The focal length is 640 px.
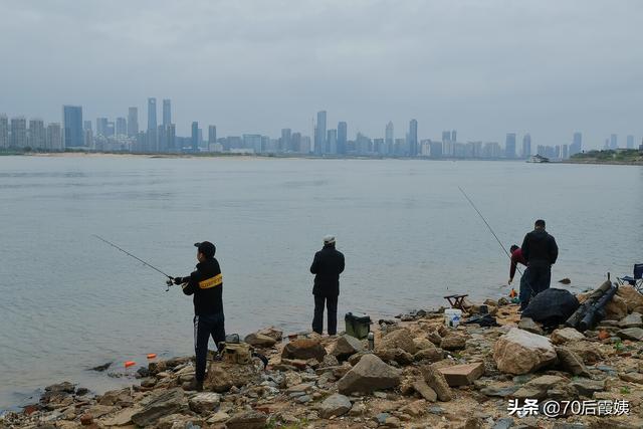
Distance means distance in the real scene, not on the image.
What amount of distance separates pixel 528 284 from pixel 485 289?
665 cm

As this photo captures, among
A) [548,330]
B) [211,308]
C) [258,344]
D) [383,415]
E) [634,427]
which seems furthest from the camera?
[258,344]

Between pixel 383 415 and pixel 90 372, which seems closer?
pixel 383 415

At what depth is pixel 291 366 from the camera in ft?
28.7

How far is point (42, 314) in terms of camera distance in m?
15.1

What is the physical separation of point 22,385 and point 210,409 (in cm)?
487

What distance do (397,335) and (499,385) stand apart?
187 cm

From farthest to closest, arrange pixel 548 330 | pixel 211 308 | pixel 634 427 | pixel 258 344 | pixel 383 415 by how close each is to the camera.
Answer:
pixel 258 344 > pixel 548 330 > pixel 211 308 > pixel 383 415 > pixel 634 427

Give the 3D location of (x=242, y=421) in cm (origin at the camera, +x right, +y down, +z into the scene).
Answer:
(-78, 204, 635)

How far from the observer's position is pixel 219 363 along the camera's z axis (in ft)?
26.5

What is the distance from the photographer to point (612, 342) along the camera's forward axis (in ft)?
29.5

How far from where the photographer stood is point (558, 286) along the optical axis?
18.1 meters

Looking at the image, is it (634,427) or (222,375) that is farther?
(222,375)

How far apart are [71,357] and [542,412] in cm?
879

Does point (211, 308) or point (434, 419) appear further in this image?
point (211, 308)

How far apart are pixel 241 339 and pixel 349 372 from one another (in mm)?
5579

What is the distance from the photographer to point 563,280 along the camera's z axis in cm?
1895

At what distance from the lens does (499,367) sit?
7.56 meters

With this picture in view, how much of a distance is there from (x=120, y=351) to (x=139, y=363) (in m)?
0.95

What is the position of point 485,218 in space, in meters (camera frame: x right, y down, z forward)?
(10.00, 0.24, 39.25)

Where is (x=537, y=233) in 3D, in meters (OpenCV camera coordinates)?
(3.71, 0.33, 11.10)

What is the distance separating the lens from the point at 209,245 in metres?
7.61

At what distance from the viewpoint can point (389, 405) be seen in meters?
6.71
